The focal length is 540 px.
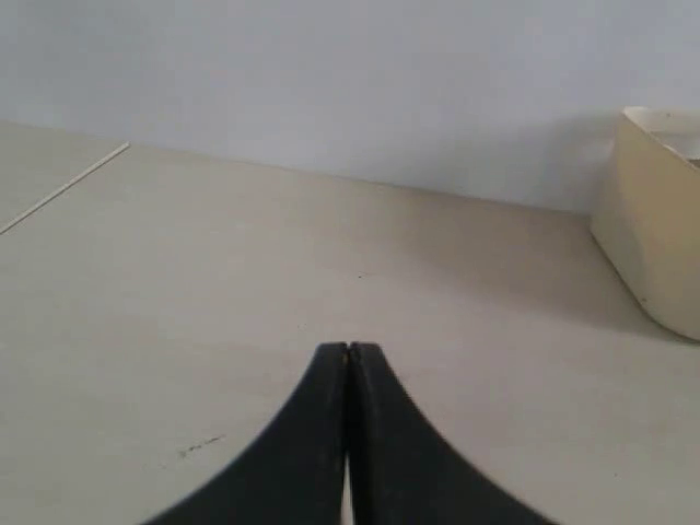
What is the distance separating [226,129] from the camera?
68.6 cm

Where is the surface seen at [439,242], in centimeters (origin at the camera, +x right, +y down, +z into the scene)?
(9.7, 0.4, 57.3)

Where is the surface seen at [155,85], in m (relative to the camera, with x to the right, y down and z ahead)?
(-0.238, -0.189, 0.672)

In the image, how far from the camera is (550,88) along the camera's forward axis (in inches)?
23.66

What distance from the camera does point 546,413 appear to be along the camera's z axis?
0.377m

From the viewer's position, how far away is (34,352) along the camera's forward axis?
377mm

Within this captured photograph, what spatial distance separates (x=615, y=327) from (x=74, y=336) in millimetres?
439

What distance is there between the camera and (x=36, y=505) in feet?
0.932

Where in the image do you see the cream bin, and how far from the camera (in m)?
(660, 224), 0.480 m

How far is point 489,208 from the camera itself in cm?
66.2

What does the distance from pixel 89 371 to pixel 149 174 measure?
327 mm

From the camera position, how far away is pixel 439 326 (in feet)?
1.474

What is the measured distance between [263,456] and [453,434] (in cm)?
30.7

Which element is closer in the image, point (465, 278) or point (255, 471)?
point (255, 471)

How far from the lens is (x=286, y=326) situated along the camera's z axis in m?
0.427

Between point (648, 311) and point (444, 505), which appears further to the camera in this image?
point (648, 311)

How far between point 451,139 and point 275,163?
22.6cm

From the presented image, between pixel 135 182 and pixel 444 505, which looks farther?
pixel 135 182
